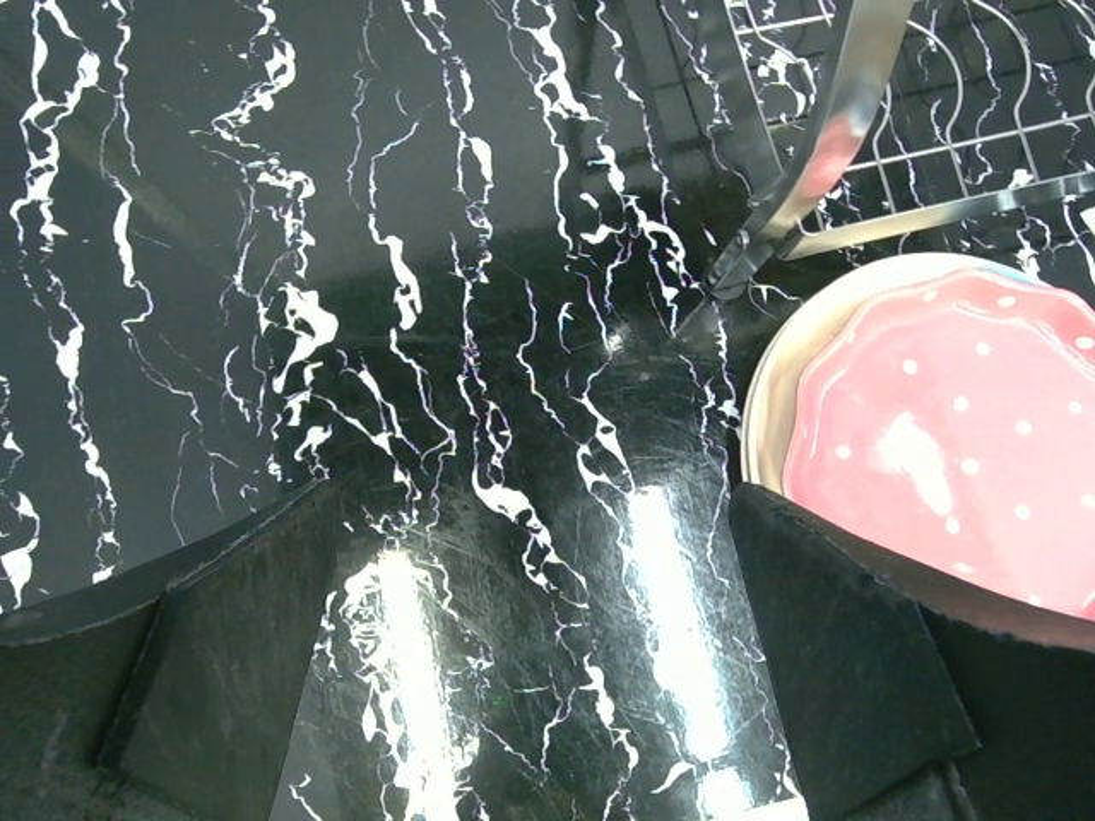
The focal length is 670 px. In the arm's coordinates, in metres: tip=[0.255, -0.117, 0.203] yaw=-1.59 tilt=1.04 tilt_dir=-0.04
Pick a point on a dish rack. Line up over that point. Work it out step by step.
Dish rack: pixel (892, 118)
Where the gripper would land: (531, 519)
Error right in the picture ≈ 0.203 m
Error up in the picture ≈ 0.229 m
Picture right, in the arm's axes = (cos(yaw), sin(yaw)) = (cos(-1.59), sin(-1.59)) = (-0.019, -1.000)
Picture up, in the arm's axes = (-sin(yaw), cos(yaw)) = (1.000, -0.019)
Move = error right * picture right + error up * picture up = 0.203 * (-0.019, -1.000) + 0.229 * (1.000, -0.019) = (0.225, -0.207) m
New position = tip + move = (0.255, -0.117) + (0.225, -0.207) = (0.480, -0.324) m
Length of the move = sqrt(0.225^2 + (-0.207)^2) = 0.306 m
Lined up before moving (within 0.02 m)? 0.306 >= 0.02, so no
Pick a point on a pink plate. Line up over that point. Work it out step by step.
Pink plate: pixel (945, 437)
Where the gripper would land: (531, 519)
Error right in the picture ≈ 0.202 m
Error up in the picture ≈ 0.042 m
Picture right, in the arm's axes = (cos(yaw), sin(yaw)) = (cos(-1.59), sin(-1.59)) = (-0.019, -1.000)
Picture up, in the arm's axes = (-sin(yaw), cos(yaw)) = (1.000, -0.019)
Move = error right * picture right + error up * picture up = 0.202 * (-0.019, -1.000) + 0.042 * (1.000, -0.019) = (0.038, -0.203) m
New position = tip + move = (0.255, -0.117) + (0.038, -0.203) = (0.293, -0.320) m
Length of the move = sqrt(0.038^2 + (-0.203)^2) = 0.207 m
Lined up before moving (within 0.02 m)? 0.207 >= 0.02, so no
